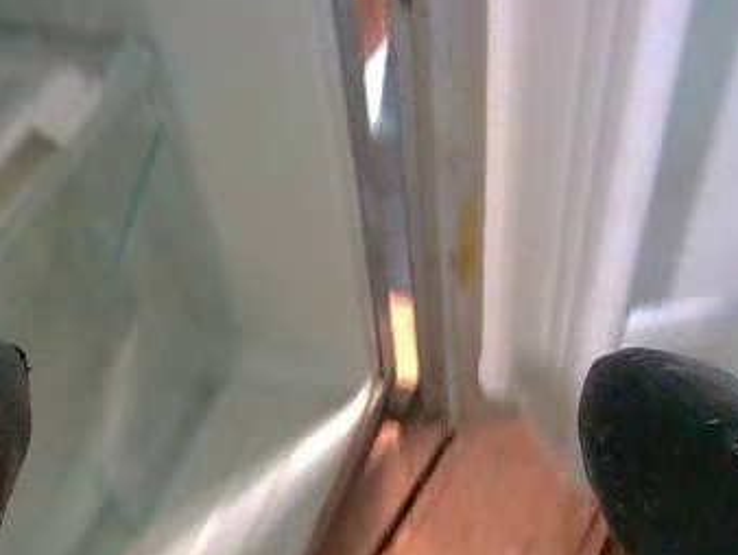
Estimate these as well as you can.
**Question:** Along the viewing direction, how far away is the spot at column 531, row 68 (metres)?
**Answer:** 0.293 m

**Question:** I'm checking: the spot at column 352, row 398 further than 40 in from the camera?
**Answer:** no

